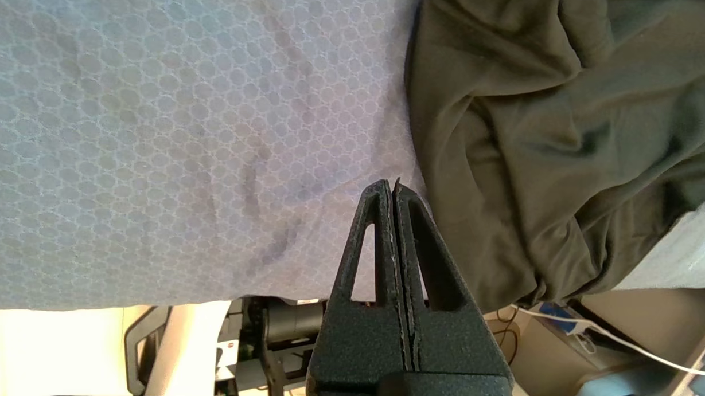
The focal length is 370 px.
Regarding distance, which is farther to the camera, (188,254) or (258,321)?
(258,321)

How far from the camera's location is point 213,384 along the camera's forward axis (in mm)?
663

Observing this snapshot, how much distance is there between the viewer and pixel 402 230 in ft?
0.331

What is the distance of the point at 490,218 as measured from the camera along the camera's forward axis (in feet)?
0.877

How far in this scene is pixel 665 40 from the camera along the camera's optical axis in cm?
25.3

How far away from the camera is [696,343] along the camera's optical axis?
99.5cm

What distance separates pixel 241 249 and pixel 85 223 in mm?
73

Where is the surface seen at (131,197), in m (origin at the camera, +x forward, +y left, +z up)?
(0.172, 0.102, 0.000)

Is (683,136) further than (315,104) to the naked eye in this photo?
Yes

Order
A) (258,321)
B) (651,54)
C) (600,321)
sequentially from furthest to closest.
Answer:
(600,321) > (258,321) > (651,54)

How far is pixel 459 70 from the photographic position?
190 mm

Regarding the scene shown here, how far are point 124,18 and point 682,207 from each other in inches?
18.14

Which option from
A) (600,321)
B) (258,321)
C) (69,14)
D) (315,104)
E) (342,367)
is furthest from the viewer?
(600,321)

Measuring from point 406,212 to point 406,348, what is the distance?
42 mm

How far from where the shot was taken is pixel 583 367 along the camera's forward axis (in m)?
1.214

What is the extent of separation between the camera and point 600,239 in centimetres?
33.9

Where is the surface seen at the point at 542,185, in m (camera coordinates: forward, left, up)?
(0.247, -0.127, 0.008)

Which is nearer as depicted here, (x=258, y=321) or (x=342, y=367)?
(x=342, y=367)

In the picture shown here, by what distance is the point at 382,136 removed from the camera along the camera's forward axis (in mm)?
208

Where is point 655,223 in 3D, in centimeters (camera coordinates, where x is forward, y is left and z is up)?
(36.6, -30.4, -2.5)

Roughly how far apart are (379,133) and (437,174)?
0.140 ft

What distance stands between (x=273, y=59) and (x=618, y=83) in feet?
0.777

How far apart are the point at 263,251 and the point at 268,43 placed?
0.113 metres
